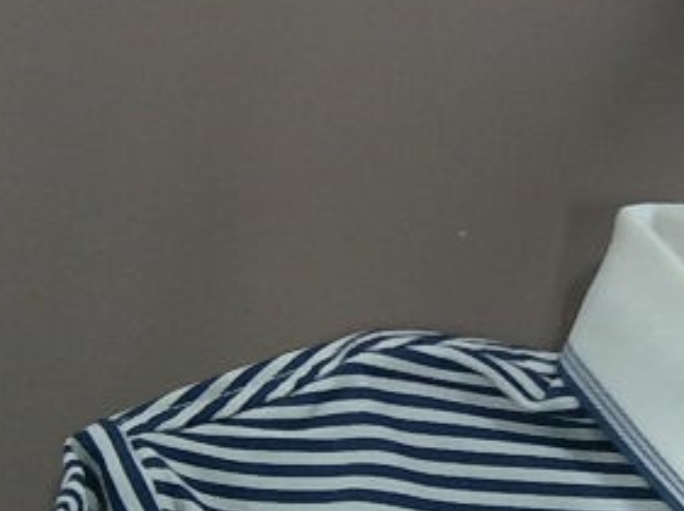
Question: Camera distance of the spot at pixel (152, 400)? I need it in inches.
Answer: 11 inches

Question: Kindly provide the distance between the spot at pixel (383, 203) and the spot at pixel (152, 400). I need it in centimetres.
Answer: 8 centimetres

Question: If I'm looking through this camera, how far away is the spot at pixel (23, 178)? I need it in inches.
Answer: 12 inches

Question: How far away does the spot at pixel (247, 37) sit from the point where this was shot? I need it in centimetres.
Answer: 33 centimetres

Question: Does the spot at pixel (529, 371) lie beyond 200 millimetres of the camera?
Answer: yep

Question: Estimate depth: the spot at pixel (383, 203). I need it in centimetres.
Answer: 30 centimetres

